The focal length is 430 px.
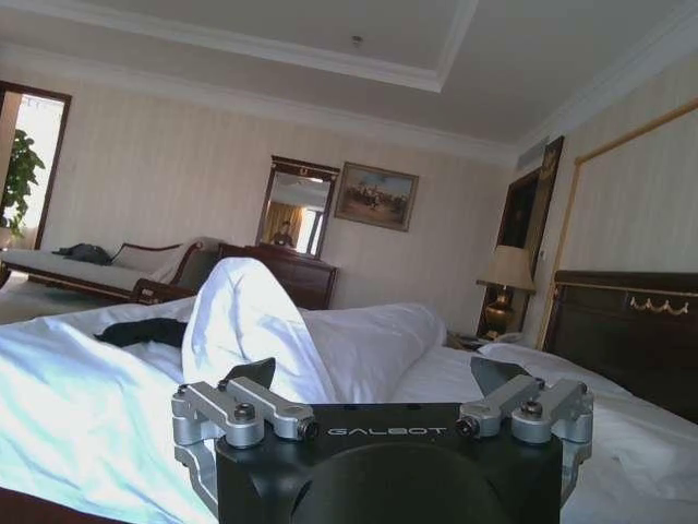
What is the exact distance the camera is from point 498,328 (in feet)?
10.225

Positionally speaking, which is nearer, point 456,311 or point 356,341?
point 356,341

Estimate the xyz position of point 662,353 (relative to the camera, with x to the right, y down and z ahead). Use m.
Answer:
(1.239, 0.338, 1.680)

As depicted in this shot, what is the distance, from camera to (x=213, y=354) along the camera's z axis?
0.888 m

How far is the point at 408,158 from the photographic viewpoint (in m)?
4.418

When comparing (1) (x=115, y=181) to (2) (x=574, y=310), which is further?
(1) (x=115, y=181)

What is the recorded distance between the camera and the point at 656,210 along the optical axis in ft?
6.443

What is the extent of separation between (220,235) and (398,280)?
1.909 m

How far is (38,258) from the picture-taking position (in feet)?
12.738

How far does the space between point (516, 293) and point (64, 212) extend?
15.030 feet

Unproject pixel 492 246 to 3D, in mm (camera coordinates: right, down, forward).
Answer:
(1462, -217, 4374)

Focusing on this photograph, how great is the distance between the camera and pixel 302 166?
4.376 meters

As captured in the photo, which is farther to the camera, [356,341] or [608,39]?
[608,39]

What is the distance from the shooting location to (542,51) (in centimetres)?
263.2

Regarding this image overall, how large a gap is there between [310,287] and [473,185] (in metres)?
1.972

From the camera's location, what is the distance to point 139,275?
13.031 feet

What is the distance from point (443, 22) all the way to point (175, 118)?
3.020 metres
